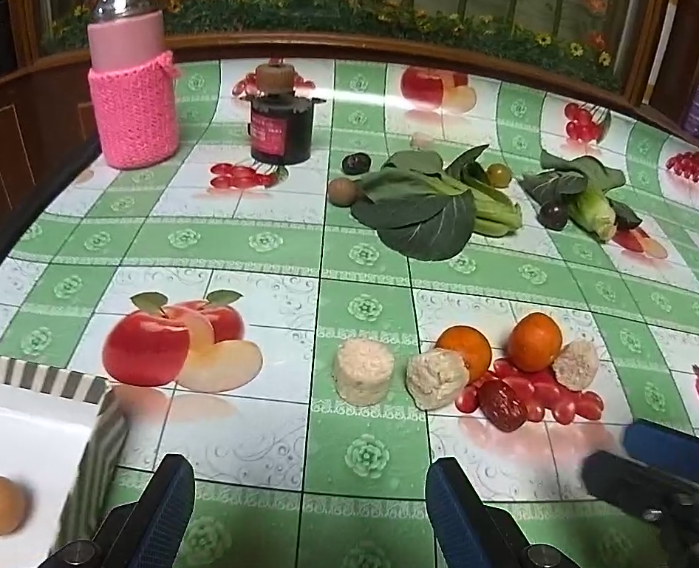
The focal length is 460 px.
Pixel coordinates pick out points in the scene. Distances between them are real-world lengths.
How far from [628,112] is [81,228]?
1.440 metres

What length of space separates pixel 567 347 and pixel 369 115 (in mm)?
365

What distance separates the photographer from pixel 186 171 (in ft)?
1.276

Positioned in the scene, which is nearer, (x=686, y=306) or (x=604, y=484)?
(x=604, y=484)

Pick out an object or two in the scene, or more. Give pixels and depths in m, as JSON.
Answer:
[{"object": "red date", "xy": [505, 403], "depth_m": 0.211}, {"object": "pink-sleeved bottle", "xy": [132, 86], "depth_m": 0.333}, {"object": "dark jar", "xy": [280, 126], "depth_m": 0.383}]

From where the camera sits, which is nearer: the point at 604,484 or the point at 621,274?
the point at 604,484

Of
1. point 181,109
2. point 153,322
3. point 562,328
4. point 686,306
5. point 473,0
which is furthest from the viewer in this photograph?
point 473,0

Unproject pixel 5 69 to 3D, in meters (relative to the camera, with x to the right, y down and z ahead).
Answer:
(-0.934, -0.664, 0.915)

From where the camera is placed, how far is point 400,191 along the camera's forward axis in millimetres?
348

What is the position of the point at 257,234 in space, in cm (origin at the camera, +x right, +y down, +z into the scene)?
(-6.4, -3.6, 31.6)

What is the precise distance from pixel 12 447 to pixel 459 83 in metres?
0.545

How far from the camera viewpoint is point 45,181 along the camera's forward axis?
0.358 metres

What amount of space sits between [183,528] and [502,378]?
7.63 inches

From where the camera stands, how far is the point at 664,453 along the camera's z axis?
6.14 inches

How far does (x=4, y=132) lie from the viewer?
0.999 m

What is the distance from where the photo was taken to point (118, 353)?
223 millimetres

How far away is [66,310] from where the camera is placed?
0.798ft

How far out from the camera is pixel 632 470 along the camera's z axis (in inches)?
5.33
